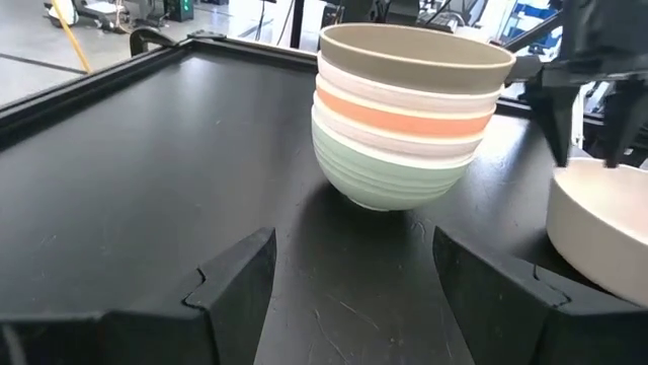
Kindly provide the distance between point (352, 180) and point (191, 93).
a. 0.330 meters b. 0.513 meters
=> a
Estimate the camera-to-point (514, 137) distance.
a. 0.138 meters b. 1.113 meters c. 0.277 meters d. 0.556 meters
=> d
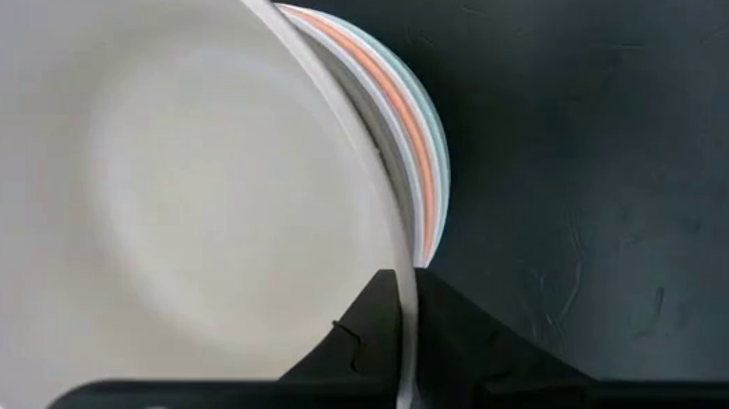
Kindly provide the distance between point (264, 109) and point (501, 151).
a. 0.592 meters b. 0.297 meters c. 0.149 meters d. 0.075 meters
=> c
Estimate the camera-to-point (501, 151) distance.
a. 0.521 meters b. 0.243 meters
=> b
